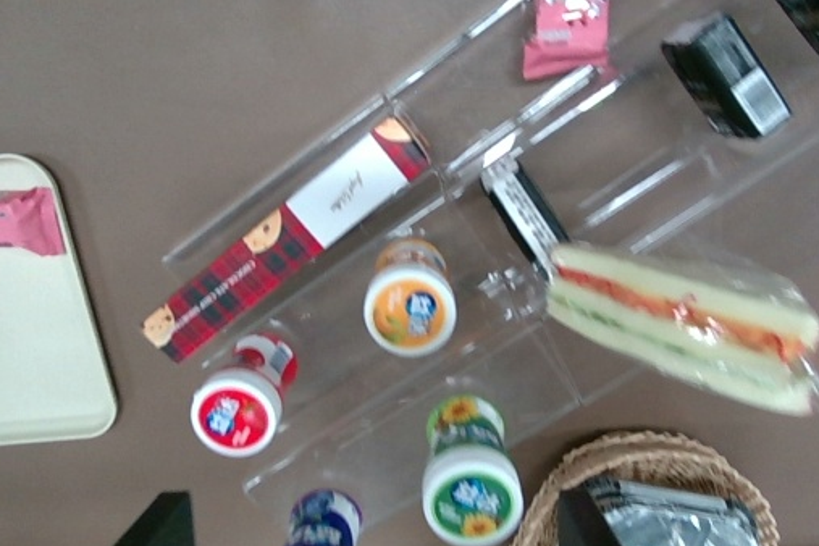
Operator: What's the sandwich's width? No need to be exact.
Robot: About 64 millimetres, judging by the image.
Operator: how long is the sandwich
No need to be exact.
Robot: It's 144 millimetres long.
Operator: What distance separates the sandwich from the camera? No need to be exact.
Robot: Around 302 millimetres.
